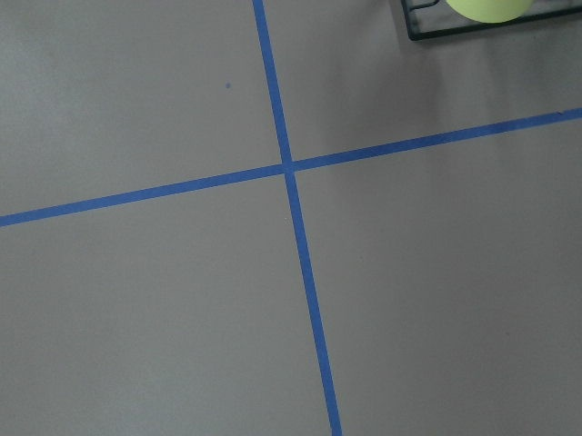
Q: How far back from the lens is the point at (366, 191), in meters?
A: That's 0.413 meters.
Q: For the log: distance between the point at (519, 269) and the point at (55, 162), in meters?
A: Looks like 0.471 meters.
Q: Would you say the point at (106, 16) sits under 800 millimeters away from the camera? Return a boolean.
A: true
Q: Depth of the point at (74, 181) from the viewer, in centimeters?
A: It's roughly 42.5 centimeters from the lens.
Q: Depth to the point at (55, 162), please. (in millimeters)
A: Close to 427 millimeters.
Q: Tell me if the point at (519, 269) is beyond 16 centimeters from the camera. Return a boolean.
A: true
